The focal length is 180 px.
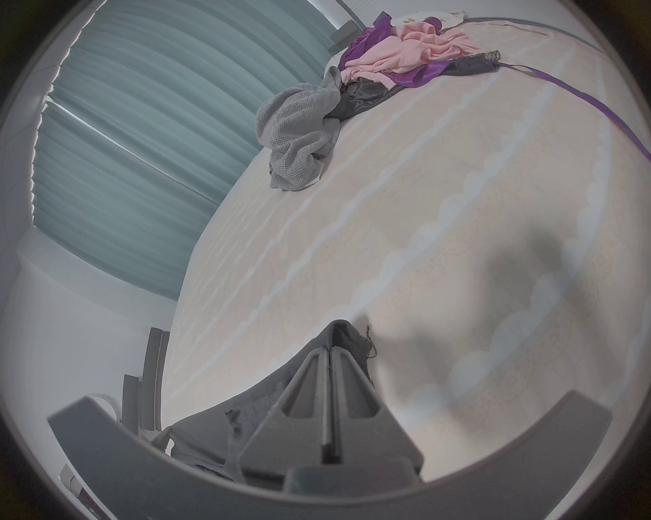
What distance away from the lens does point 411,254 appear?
110 millimetres

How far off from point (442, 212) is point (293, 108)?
0.877 feet

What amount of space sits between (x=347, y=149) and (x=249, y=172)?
0.73 m

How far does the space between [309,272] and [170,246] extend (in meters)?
2.13

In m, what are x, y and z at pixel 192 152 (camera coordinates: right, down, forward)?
(-1.034, -0.835, 1.032)

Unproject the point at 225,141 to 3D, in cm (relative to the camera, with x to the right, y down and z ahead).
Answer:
(-75.5, -90.3, 106.5)

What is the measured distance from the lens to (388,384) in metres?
0.09

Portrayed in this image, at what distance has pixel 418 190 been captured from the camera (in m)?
0.12

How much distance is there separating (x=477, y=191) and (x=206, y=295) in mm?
540

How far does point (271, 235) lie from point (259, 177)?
1.213 feet

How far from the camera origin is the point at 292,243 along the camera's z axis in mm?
209

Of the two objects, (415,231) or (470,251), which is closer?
(470,251)

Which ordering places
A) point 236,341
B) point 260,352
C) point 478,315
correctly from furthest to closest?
point 236,341
point 260,352
point 478,315

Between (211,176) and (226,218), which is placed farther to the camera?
(211,176)

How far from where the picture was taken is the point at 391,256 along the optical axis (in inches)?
4.69

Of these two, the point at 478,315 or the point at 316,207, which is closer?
the point at 478,315

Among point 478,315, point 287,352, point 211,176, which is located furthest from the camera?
point 211,176

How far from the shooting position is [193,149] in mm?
1021

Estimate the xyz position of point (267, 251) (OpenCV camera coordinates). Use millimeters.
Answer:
(-83, -13, 246)

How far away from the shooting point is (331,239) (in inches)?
6.57

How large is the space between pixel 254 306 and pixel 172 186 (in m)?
1.68

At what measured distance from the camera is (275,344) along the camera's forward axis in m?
0.16

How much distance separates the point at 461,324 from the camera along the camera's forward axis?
7.5cm
